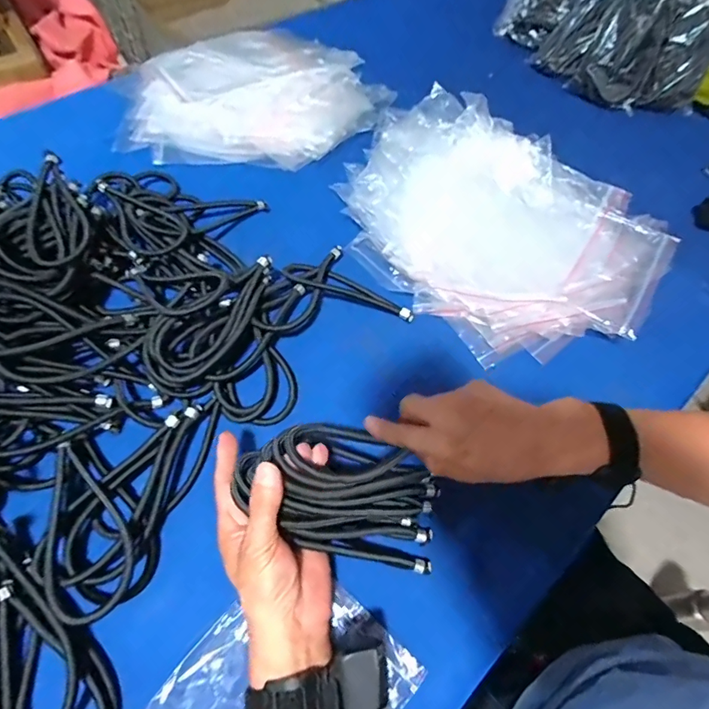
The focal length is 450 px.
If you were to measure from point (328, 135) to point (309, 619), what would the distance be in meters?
0.682

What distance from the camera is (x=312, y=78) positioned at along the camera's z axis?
77.9 cm

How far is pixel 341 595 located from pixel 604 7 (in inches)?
41.20

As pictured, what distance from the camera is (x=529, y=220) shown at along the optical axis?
578 millimetres

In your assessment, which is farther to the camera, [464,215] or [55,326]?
[464,215]

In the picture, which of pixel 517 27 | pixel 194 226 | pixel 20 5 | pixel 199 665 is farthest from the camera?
pixel 20 5

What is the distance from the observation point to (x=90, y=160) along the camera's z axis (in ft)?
2.471

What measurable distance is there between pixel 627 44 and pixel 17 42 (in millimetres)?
1495

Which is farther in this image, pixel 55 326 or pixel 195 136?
pixel 195 136

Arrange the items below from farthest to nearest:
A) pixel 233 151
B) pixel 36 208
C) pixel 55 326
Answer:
pixel 233 151 → pixel 36 208 → pixel 55 326

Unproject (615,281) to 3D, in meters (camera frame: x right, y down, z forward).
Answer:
(0.308, -0.084, 0.530)

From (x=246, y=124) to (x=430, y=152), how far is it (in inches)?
12.03

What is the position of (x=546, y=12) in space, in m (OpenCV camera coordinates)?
(0.401, -0.708, 0.977)

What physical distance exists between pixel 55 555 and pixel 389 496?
0.956 ft

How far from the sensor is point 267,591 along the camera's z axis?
0.316m

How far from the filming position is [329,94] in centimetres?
75.2

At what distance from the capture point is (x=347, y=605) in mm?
376

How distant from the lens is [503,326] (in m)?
0.506

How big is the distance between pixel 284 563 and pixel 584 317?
419 millimetres

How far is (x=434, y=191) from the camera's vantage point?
597 mm

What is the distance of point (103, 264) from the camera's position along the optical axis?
56.0 centimetres

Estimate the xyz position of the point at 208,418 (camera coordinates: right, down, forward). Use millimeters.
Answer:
(-151, 68, 471)
